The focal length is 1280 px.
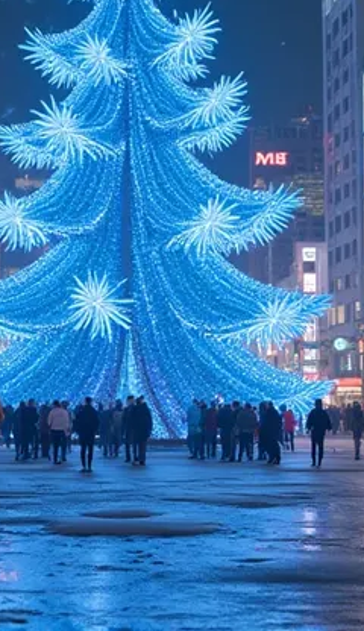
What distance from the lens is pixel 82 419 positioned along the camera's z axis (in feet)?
85.6

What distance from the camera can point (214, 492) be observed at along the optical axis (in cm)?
1899

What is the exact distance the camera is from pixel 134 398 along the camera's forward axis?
30.3 m

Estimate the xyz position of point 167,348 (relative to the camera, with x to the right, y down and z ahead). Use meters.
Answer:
(-0.36, 0.82, 32.20)

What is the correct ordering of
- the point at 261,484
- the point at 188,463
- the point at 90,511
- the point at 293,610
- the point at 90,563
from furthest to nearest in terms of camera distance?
the point at 188,463
the point at 261,484
the point at 90,511
the point at 90,563
the point at 293,610

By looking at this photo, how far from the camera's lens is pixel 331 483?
22552mm

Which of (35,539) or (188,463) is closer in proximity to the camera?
(35,539)

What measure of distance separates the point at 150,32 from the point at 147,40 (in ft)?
1.31

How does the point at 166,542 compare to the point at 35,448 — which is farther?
the point at 35,448

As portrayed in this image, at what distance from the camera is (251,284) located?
31.5 metres

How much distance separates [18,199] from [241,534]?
20746mm

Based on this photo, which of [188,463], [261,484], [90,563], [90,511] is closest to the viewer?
[90,563]

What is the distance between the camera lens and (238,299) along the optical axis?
104 ft

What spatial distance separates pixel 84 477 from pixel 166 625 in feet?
54.3

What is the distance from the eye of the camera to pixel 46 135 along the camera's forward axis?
3125 centimetres

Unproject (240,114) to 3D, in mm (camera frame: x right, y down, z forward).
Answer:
(1453, -5018, 32432)

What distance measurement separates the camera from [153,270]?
32328mm

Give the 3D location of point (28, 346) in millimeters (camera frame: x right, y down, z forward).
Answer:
(-3818, 770, 31694)

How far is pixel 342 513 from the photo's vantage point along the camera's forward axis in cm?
1520

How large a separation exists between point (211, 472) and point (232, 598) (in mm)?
17852

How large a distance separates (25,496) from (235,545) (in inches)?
279

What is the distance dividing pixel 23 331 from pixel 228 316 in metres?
5.03

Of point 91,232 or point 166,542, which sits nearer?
point 166,542
